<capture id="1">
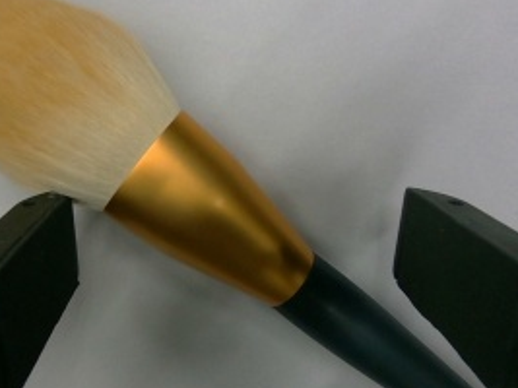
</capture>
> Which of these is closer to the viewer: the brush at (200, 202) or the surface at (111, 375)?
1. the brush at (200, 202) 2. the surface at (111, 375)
1
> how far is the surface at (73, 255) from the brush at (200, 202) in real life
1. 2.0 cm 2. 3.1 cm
2
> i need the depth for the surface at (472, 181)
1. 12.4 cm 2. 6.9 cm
1
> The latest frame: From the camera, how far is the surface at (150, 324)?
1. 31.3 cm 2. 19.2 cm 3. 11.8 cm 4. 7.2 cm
3
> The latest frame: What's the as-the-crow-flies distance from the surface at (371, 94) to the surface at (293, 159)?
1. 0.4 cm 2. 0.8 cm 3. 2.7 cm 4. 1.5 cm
3
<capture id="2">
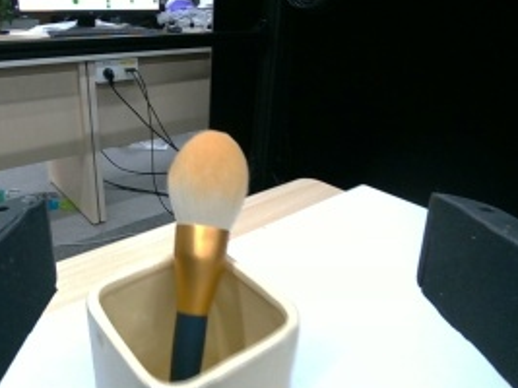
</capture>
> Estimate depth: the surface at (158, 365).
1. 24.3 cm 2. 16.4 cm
1
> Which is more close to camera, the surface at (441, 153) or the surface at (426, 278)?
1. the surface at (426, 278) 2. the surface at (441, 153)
1
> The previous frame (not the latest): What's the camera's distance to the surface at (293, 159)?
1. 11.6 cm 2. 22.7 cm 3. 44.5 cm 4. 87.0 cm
1
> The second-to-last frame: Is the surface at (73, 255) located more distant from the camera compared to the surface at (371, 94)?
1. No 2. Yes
1
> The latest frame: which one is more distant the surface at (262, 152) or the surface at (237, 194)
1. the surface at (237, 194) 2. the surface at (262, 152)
2
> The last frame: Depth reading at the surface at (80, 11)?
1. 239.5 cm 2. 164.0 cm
2
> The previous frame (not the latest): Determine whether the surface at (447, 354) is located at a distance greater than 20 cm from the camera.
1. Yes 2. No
2
